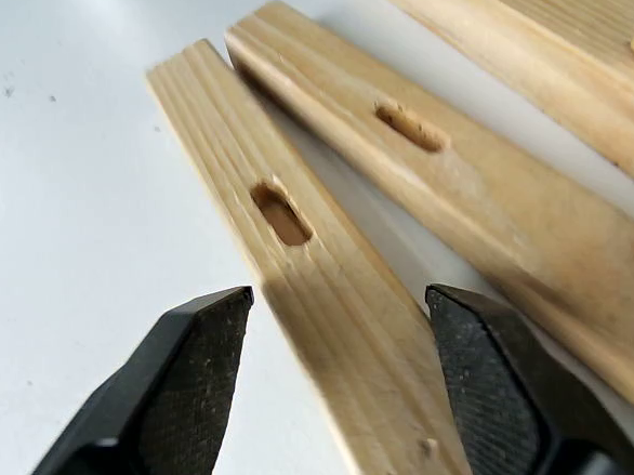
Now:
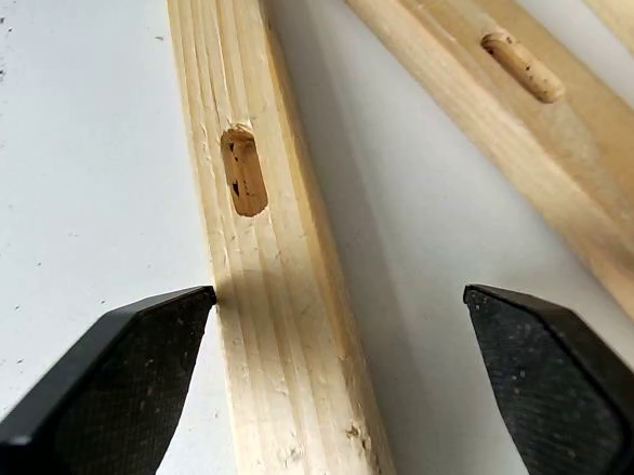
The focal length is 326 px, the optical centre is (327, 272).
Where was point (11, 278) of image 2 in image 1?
out of view
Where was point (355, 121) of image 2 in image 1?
hidden
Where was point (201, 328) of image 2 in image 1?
on the gripper
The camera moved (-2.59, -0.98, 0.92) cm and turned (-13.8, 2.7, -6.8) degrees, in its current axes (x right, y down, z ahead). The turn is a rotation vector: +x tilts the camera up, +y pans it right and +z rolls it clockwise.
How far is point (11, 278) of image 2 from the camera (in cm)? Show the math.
Same point in image 1: out of view, so can't triangulate
Depth: about 11.8 cm
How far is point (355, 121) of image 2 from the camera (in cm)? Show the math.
Same point in image 1: hidden, so can't triangulate
Depth: about 12.9 cm
